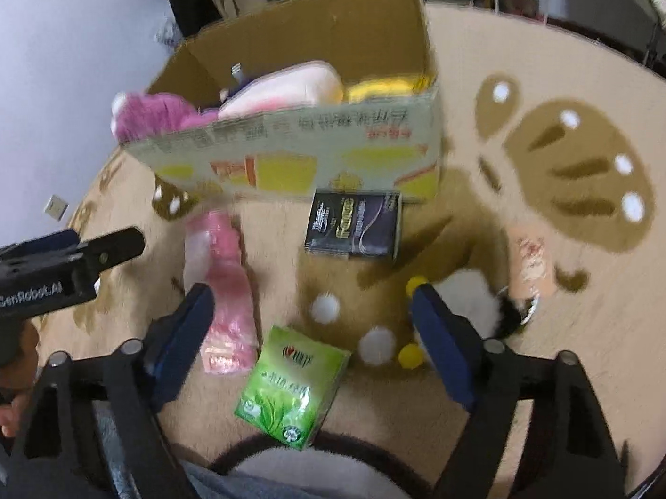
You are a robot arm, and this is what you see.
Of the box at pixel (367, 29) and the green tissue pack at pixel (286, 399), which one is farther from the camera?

The box.

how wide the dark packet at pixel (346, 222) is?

4.5 cm.

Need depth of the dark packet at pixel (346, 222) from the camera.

19.9 cm.

